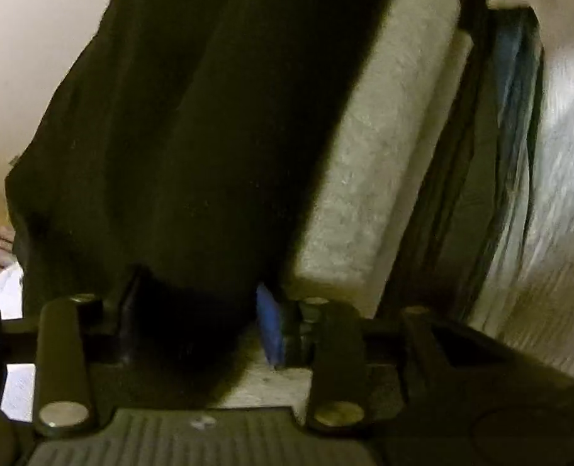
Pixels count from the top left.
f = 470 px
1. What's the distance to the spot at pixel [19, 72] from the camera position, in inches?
I'd estimate 51.8 inches.
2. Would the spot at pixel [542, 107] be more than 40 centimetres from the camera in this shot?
no
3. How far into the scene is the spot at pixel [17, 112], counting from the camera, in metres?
I'd estimate 1.452 metres.
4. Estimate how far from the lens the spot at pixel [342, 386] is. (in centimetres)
Maybe 7.6 centimetres.
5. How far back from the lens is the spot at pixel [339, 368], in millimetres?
It's about 81 millimetres away.
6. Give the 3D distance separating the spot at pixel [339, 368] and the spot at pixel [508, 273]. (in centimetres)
About 24.2 centimetres, straight-line.
